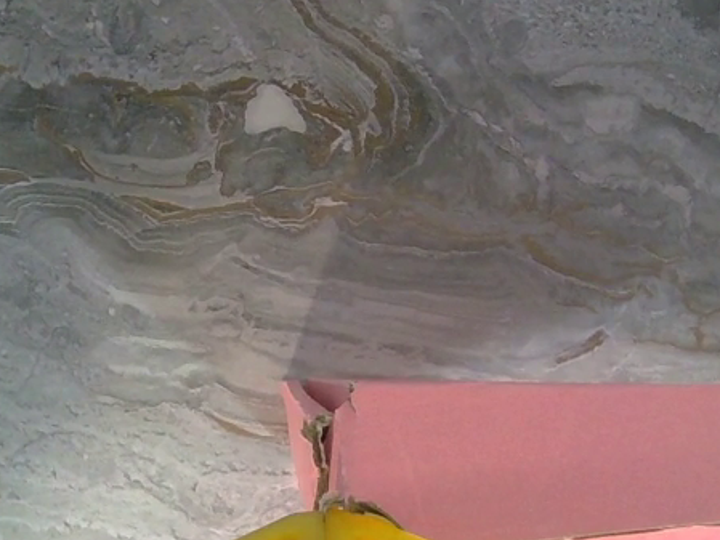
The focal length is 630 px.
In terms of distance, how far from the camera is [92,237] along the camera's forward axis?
209mm

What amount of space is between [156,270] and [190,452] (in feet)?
0.214

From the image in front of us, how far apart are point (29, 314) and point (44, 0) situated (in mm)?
106

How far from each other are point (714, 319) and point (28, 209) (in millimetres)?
267

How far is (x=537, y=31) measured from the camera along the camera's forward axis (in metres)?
0.252

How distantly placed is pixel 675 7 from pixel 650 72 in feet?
0.095

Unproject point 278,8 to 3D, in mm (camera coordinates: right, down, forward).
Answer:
(-29, -92, 227)

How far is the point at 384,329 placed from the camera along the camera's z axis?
0.764ft

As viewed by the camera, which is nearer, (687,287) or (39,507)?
(39,507)

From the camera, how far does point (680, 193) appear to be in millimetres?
265

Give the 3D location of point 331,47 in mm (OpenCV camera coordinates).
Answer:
(-11, -80, 232)

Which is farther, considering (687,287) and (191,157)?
(687,287)

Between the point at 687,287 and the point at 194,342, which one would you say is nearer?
the point at 194,342

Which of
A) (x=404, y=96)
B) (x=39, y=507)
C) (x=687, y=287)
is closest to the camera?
(x=39, y=507)

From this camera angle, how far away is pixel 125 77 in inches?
8.41

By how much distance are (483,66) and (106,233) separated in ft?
0.496

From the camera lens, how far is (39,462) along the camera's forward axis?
20.2cm

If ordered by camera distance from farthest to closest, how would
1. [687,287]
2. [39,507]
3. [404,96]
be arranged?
[687,287] → [404,96] → [39,507]

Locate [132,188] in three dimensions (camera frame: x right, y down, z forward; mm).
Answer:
(-78, -28, 213)

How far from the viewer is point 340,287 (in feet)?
0.753

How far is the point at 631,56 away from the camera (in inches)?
10.28

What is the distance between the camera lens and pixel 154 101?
21.6 centimetres

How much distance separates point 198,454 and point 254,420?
0.023m
